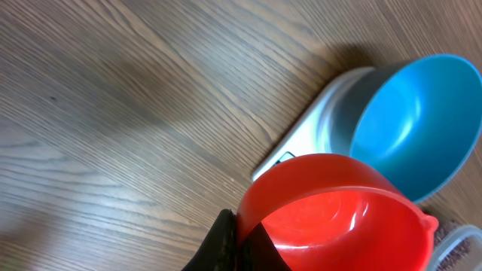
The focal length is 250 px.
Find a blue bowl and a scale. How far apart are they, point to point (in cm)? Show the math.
Blue bowl: pixel (417, 127), depth ≈ 31.1 cm
Scale: pixel (306, 140), depth ≈ 30.6 cm
Offset in the image plane ≈ 14.5 cm
Depth offset = 31.1 - 30.6 = 0.5 cm
Distance = sqrt(offset in the image plane^2 + depth offset^2) = sqrt(14.5^2 + 0.5^2) = 14.5 cm
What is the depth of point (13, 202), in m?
0.26
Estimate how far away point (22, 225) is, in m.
0.27
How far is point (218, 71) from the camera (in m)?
0.27
